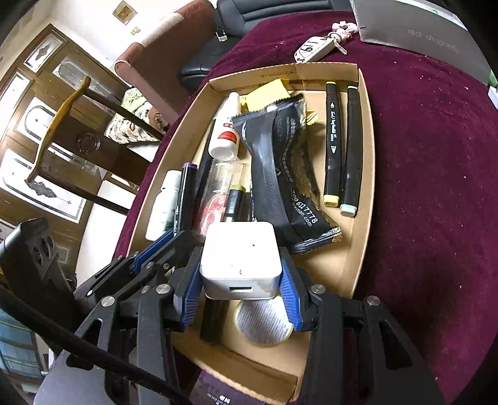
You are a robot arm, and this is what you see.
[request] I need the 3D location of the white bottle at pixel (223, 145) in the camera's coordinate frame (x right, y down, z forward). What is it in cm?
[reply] (-1.5, -5.7, 17.6)
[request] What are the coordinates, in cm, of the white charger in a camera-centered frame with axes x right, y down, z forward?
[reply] (0.1, 3.2, 9.7)
